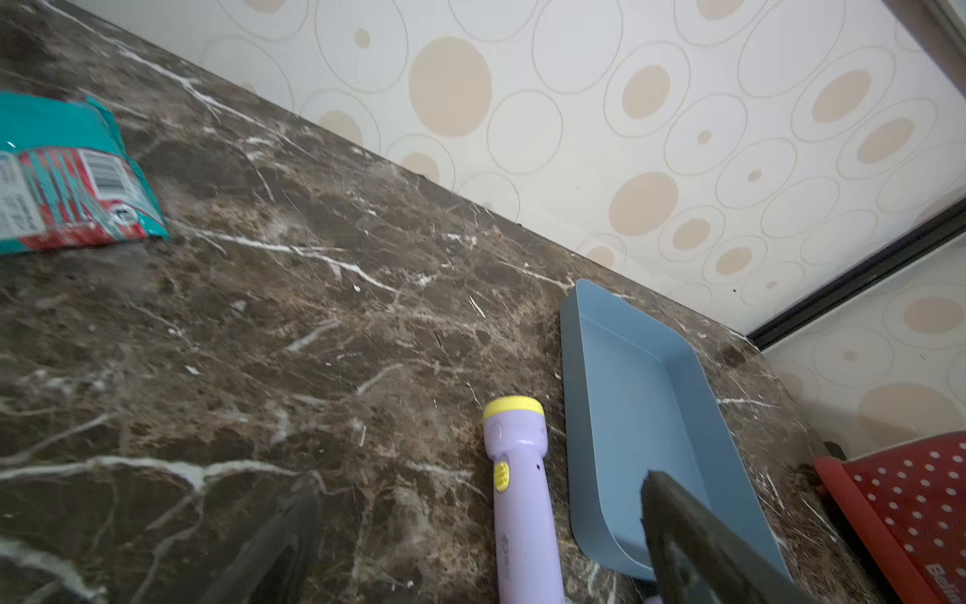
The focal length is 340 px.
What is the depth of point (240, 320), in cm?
22.5
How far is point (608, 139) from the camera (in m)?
0.470
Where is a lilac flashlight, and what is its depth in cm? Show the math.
Pixel: (516, 486)
Edges: (494, 504), (550, 498)
Apparent size = sqrt((550 - 494)^2 + (504 - 498)^2) = 56 px
Actual size: about 3.5 cm
Depth = focal length * actual size / apparent size = 340 * 3.5 / 56 = 21.2 cm
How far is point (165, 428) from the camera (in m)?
0.174
